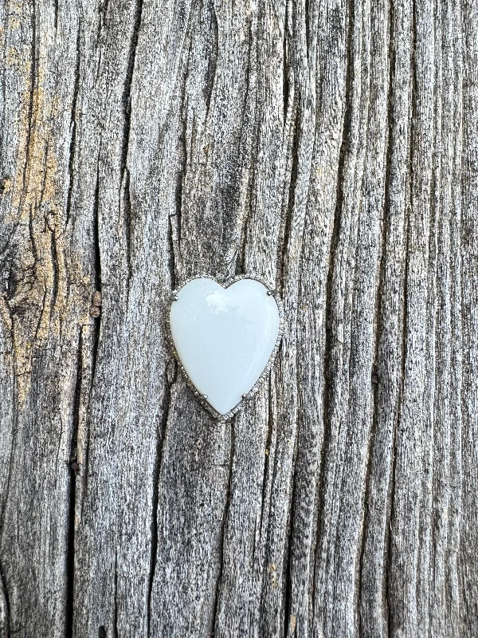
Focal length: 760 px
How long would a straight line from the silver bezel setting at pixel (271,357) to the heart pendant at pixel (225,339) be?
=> 1.0 cm
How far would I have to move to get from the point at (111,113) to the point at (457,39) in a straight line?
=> 7.1 cm
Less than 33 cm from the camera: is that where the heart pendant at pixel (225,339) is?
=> yes
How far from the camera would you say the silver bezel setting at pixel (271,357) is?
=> 14.9 cm
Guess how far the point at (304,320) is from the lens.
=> 14.9 cm
